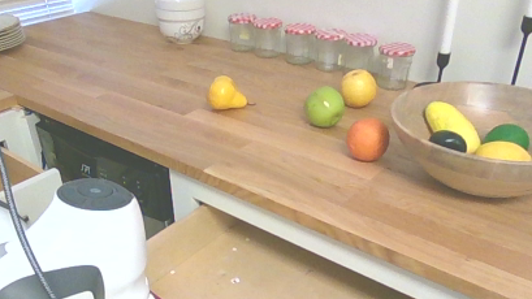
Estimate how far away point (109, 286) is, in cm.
48.2
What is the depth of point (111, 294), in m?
0.489
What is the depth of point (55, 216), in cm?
44.5
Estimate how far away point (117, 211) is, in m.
0.460
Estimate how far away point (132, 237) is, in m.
0.478
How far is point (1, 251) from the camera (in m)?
0.434
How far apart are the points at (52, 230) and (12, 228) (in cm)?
6.1
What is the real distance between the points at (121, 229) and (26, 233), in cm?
8.1
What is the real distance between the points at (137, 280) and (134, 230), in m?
0.059
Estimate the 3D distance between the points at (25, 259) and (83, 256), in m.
0.048
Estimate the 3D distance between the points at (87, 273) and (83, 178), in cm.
9.8
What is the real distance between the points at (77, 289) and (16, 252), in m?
0.059
